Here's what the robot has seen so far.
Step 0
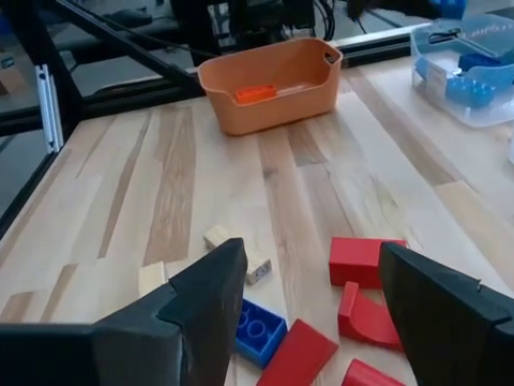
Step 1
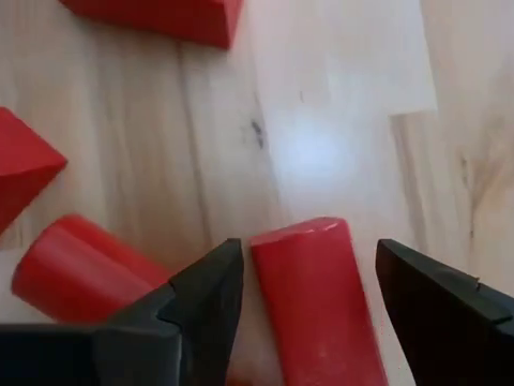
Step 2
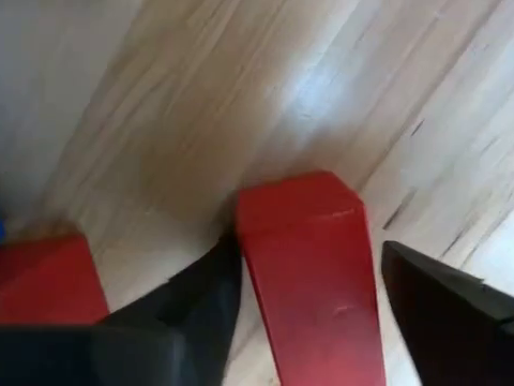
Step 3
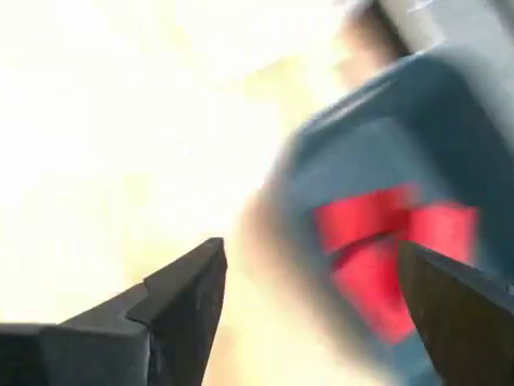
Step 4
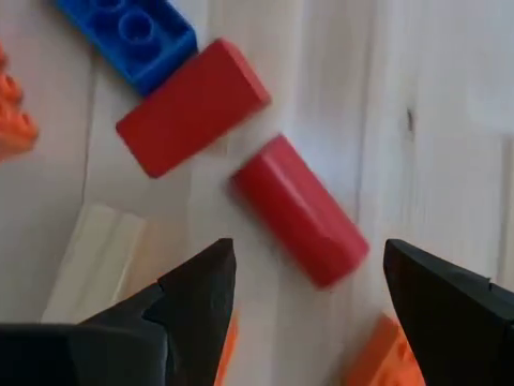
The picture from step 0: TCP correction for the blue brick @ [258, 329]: Left: 3.1 centimetres, then down: 12.7 centimetres.
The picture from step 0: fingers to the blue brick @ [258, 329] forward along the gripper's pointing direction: 11.2 centimetres.
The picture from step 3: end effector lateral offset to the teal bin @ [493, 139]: Right: 11.8 centimetres.
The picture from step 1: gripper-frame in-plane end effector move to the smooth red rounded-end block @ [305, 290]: Left: 0.5 centimetres, then down: 0.3 centimetres.
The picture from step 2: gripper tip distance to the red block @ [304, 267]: 3.0 centimetres.
